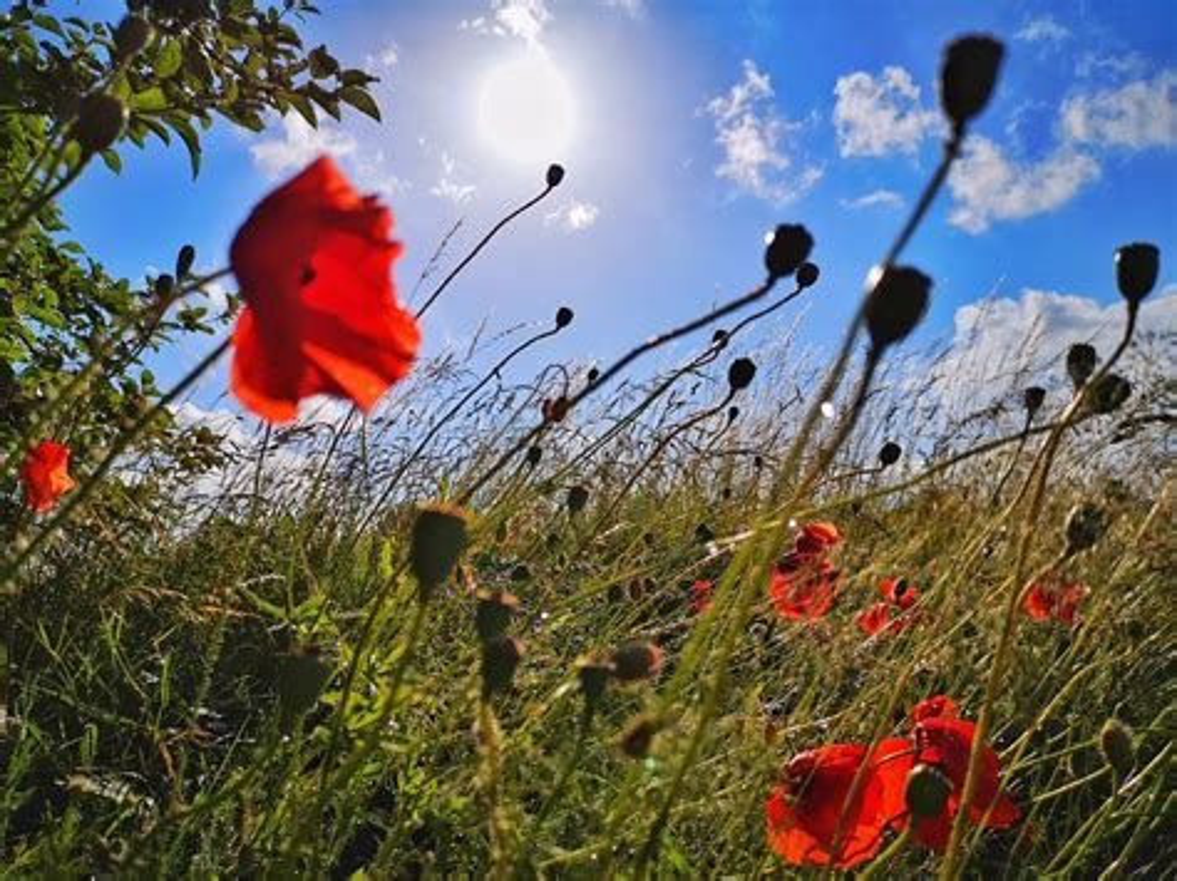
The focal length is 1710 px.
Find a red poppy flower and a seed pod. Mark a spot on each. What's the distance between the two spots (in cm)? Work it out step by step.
Red poppy flower: at (316, 299), depth: about 38.4 cm
Seed pod: at (969, 78), depth: about 31.4 cm
Offset across the image: about 13.6 cm
Depth offset = 38.4 - 31.4 = 7.0 cm
Straight-line distance = sqrt(offset across the image^2 + depth offset^2) = sqrt(13.6^2 + 7.0^2) = 15.3 cm
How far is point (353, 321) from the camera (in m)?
0.38
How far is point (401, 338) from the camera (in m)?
0.39
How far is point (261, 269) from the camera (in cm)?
35.4
